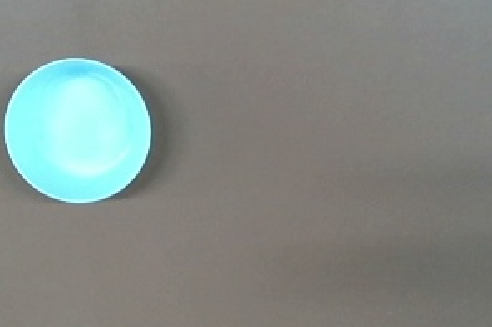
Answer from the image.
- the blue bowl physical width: 12.1 cm
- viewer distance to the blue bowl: 56.3 cm
